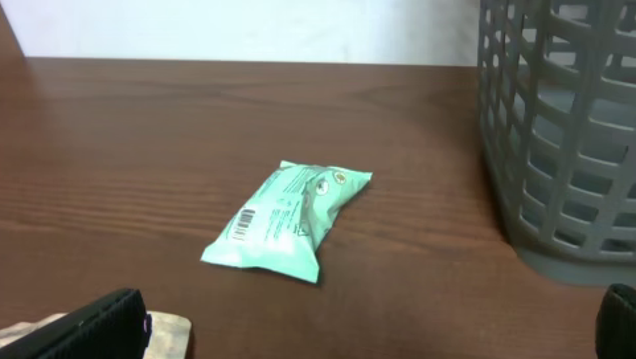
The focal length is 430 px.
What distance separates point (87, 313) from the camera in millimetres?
86

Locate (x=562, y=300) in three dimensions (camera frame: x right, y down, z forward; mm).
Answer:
(166, 82, 281)

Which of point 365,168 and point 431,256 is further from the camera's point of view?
point 365,168

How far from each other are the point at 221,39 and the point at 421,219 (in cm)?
42.0

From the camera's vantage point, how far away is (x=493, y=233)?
333 mm

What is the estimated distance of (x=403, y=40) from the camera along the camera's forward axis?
1.895 ft

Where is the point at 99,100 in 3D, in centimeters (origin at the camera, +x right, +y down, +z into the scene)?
(-27.3, -10.0, 55.5)

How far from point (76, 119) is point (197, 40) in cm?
20.1

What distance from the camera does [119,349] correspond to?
0.094m

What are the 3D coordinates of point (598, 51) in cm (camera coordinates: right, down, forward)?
(12.3, -5.6, 17.6)

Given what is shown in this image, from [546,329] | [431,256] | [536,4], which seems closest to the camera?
[536,4]

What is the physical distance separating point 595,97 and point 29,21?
0.744 meters

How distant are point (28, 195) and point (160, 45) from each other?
12.44 inches

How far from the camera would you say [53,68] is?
64.3 centimetres

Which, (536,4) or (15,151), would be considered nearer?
(536,4)

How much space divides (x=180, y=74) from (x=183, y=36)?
0.065 m

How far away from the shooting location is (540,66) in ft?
0.700

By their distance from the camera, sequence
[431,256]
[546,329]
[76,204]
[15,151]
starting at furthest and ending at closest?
1. [15,151]
2. [76,204]
3. [431,256]
4. [546,329]

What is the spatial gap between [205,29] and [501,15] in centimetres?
44.7

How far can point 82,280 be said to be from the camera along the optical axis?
325mm

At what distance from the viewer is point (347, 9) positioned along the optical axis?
56.5 cm

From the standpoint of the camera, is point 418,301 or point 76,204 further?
point 76,204

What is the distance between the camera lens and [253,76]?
1.933ft
